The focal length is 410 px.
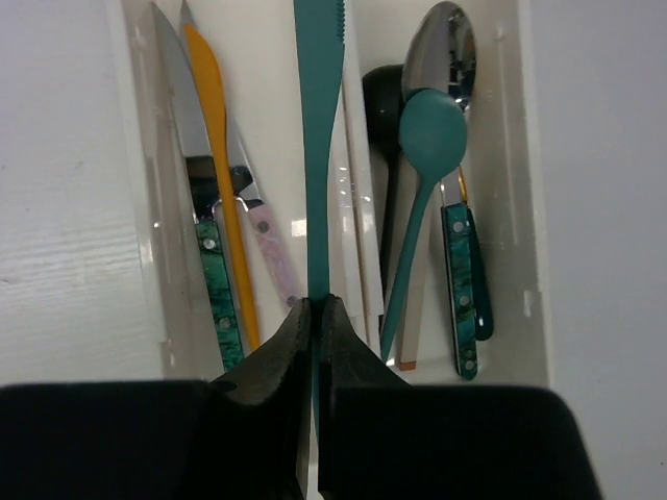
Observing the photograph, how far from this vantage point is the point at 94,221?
229 millimetres

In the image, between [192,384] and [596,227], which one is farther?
[596,227]

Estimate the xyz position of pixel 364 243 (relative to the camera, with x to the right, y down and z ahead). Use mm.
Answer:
(13, -5, 193)

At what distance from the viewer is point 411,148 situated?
0.684 ft

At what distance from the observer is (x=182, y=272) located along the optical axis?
21.9 centimetres

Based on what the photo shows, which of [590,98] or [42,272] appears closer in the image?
[42,272]

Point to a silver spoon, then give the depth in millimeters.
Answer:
(443,53), 191 millimeters

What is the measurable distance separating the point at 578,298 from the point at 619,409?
0.293ft

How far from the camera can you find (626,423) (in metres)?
0.29

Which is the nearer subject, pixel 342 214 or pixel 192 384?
pixel 192 384

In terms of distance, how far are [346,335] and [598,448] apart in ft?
0.95

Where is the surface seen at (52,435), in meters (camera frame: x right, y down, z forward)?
(-0.023, 0.015, 0.032)

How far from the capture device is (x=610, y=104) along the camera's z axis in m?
0.28

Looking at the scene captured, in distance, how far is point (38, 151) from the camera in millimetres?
223

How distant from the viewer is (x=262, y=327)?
243 millimetres

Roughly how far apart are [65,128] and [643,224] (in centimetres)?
37.7

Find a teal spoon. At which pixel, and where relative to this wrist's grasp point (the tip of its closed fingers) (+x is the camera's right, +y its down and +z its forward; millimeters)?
[428,135], offset (52, -78, 59)

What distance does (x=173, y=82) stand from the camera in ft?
0.73

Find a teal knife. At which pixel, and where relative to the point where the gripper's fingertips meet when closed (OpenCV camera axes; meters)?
(316, 126), offset (0.000, -0.057, -0.028)

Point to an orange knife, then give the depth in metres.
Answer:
[221,156], 0.226 metres

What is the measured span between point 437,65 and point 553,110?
0.13 meters
